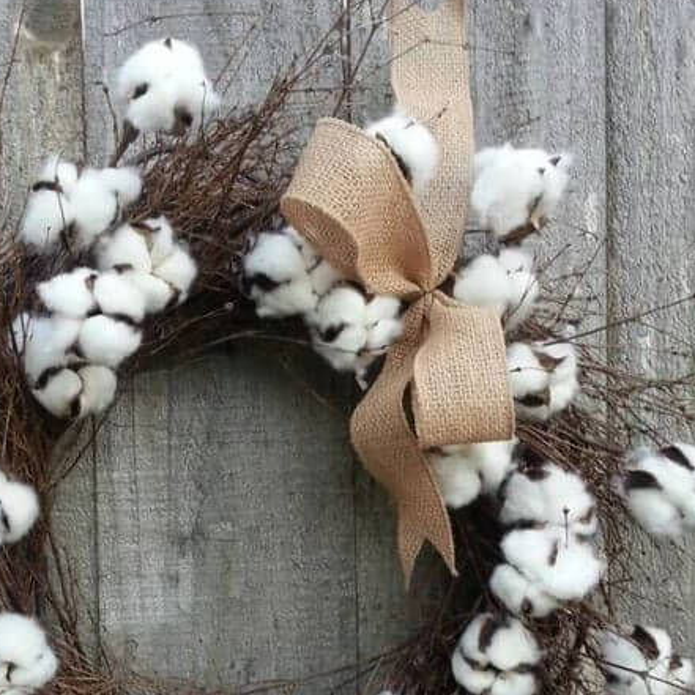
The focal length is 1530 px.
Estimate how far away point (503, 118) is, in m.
0.960
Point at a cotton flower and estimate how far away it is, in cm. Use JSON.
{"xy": [673, 487], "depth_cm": 86.4}
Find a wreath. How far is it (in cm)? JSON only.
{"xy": [426, 427], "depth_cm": 82.2}
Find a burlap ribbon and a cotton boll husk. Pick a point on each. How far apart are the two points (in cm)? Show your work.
Burlap ribbon: at (410, 263), depth ≈ 84.9 cm
Cotton boll husk: at (517, 188), depth ≈ 85.7 cm
Difference across the image ≈ 7.5 cm
Depth difference = 85.7 − 84.9 = 0.8 cm
Straight-line distance = √(difference across the image² + depth difference²) = √(7.5² + 0.8²) = 7.5 cm
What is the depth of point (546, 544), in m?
0.845
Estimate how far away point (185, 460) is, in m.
0.956
